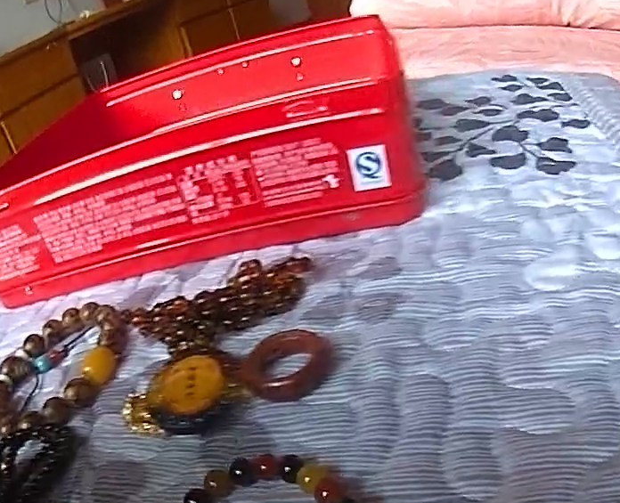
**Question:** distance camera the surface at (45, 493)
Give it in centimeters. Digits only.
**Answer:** 16.0

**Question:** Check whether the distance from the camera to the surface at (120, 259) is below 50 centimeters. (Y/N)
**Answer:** Y

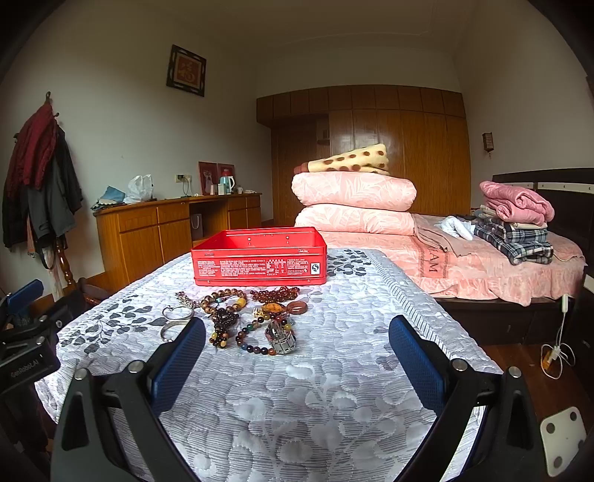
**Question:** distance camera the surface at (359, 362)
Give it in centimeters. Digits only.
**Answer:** 20.0

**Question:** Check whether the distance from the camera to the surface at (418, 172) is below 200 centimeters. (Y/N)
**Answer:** N

